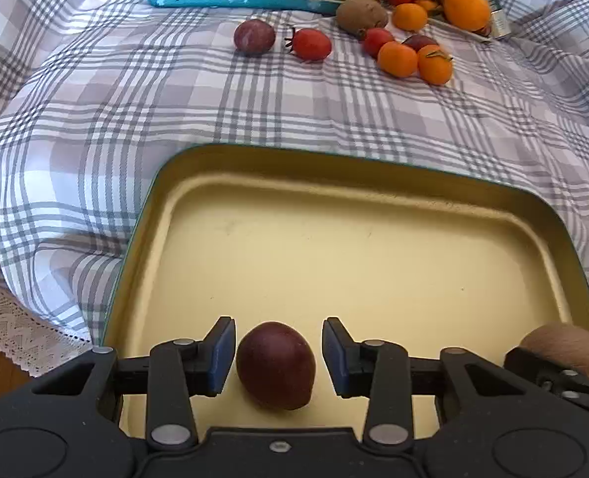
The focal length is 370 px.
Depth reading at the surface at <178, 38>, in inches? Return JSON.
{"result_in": 12.4}
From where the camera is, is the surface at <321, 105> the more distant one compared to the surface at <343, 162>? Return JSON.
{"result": true}
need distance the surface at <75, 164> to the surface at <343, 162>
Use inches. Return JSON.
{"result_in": 7.5}
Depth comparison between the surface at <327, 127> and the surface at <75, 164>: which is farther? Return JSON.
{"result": "surface at <327, 127>"}
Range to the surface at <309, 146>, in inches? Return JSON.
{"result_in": 10.0}
